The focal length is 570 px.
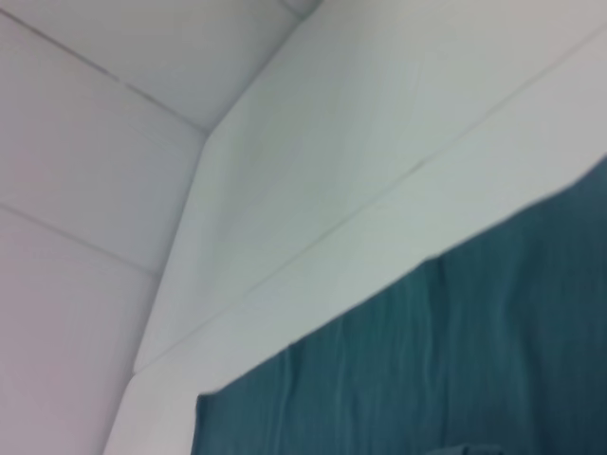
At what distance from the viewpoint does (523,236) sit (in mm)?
365

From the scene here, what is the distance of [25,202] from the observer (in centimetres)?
103.7

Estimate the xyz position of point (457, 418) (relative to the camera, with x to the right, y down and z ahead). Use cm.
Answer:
(8.9, 11.3, 34.7)

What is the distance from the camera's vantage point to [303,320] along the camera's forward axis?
0.564 metres

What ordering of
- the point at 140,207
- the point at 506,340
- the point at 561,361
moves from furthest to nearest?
1. the point at 140,207
2. the point at 506,340
3. the point at 561,361

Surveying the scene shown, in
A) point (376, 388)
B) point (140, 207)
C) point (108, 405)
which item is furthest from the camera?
point (140, 207)

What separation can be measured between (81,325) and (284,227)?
0.496 meters

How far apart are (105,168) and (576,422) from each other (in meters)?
1.062

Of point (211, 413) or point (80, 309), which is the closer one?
point (211, 413)

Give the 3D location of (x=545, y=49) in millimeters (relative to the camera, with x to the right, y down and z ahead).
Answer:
(176, -134, 431)

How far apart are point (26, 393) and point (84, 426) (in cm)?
10.6

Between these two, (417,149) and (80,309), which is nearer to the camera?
(417,149)

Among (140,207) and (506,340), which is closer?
(506,340)

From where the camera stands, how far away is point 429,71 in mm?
569

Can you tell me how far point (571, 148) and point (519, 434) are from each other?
0.180 m

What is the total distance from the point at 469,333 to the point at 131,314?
829 mm

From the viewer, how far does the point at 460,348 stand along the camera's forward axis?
36.8 cm

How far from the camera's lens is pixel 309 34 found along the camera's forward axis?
1002 mm

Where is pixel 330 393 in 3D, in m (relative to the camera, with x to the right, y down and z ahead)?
(0.018, 0.134, 0.472)

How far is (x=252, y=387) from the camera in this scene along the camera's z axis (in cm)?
59.3

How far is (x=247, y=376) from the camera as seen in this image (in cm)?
61.5

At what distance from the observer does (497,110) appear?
44.8cm

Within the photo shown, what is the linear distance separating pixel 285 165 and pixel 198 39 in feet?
1.607
